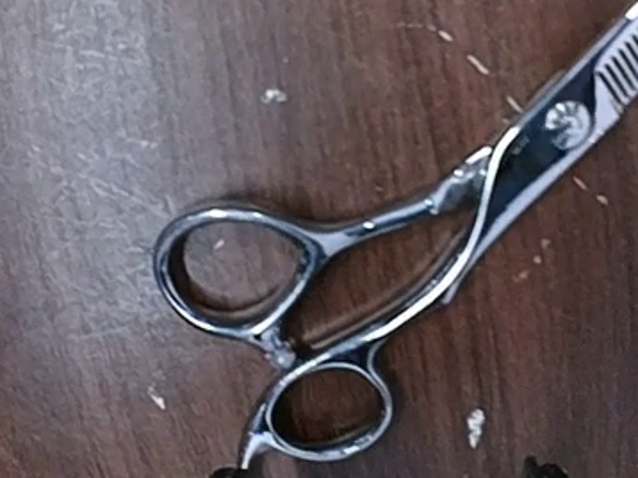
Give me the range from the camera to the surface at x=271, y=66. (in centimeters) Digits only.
10.0
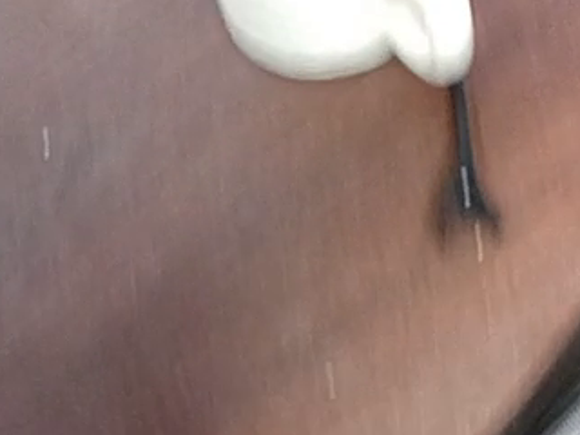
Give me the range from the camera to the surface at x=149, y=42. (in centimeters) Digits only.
29.2
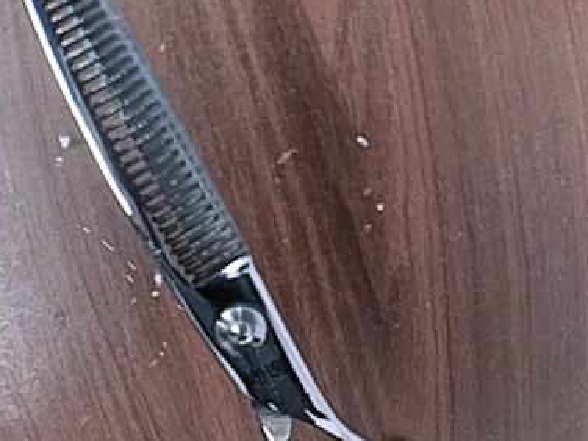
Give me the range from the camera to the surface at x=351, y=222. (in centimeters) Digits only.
16.7
